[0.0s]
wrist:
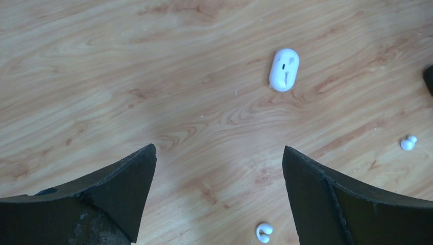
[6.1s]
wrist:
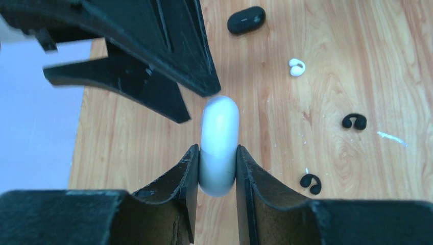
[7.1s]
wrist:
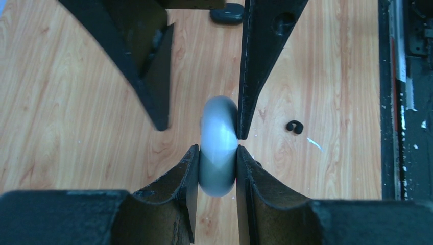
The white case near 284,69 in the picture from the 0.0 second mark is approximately four centimetres in width.
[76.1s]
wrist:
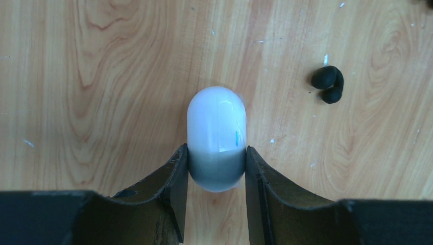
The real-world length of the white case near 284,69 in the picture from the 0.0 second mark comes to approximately seven centimetres.
